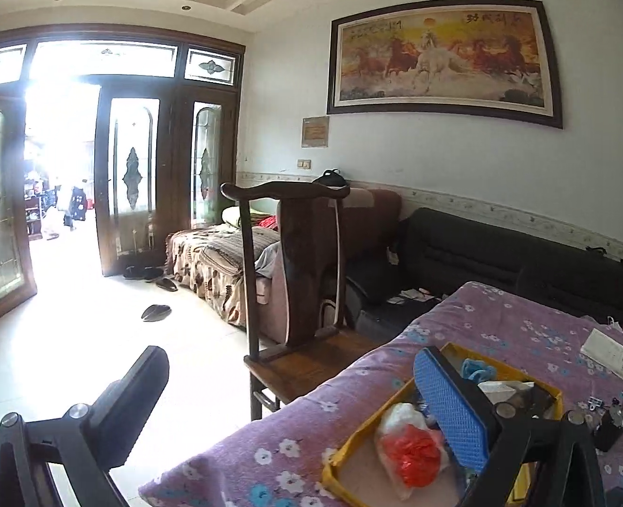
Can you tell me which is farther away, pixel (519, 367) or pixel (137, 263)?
Pixel (137, 263)
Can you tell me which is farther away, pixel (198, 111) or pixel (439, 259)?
Pixel (198, 111)
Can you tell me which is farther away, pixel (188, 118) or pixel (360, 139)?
Pixel (188, 118)
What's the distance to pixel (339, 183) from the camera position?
7.5 feet
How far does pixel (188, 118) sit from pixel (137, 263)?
5.3 feet
